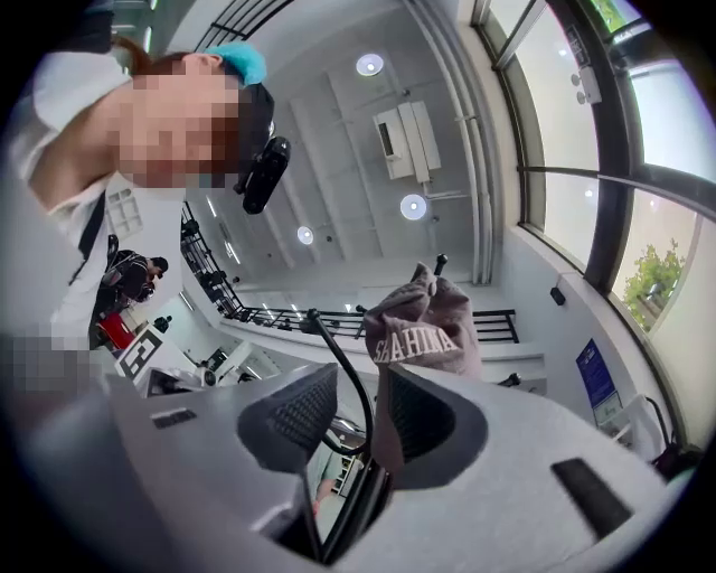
How far back from the lens is the surface at (x=323, y=194)? No need to be exact. Close to 15 feet.
Length of the straight line joining the surface at (x=394, y=224) and the surface at (x=453, y=303)? No need to be exact. Estimated: 15 feet.
How far from the camera would you say the surface at (x=394, y=224) is? No need to be exact. Maybe 14 feet.
What's the distance from my viewpoint to the surface at (x=273, y=262)? No need to be exact. Close to 23 feet.
How much distance lies between the surface at (x=323, y=194) and the surface at (x=358, y=226), point to point? No need to be exact. I get 5 feet.
Looking at this photo, would you say the surface at (x=358, y=226) is nearer to the camera than the surface at (x=453, y=303)? no
is the surface at (x=342, y=208) further away than 6.1 feet from cam yes
Say the depth of the surface at (x=349, y=245). No need to be exact. Maybe 17 feet.
